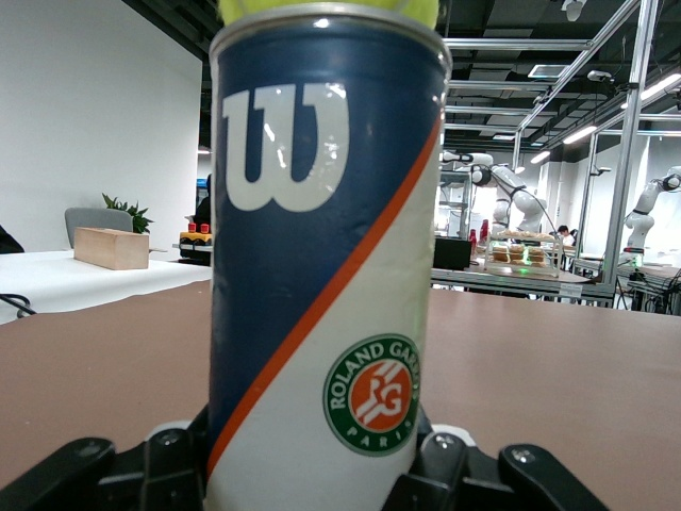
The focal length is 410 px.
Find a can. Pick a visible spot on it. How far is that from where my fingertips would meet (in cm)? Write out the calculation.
Where the fingertips would meet: pixel (317, 416), depth ≈ 16.4 cm
Can: pixel (330, 91), depth ≈ 9.1 cm
Forward = object depth − fingertip depth = 9.1 − 16.4 = -7.3 cm
Right of the fingertips ≈ 0.7 cm
Down from the fingertips ≈ -10.0 cm
Distance = √(forward² + right² + down²) = √((-7.3)² + 0.7² + (-10.0)²) = 12.4 cm
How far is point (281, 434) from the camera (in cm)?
9.9
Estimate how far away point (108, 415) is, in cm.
31.5
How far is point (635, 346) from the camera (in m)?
0.669
